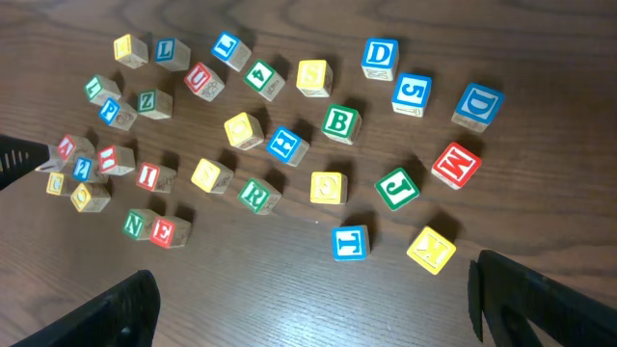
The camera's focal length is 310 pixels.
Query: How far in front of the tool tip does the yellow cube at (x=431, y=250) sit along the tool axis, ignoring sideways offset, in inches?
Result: approximately 5.7 in
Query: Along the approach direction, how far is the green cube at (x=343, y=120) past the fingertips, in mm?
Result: approximately 229 mm
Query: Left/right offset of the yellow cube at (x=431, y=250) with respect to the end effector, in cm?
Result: right: 10.7 cm
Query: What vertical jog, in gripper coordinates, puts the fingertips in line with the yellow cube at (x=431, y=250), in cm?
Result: down: 10.0 cm
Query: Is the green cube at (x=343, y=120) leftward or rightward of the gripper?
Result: right
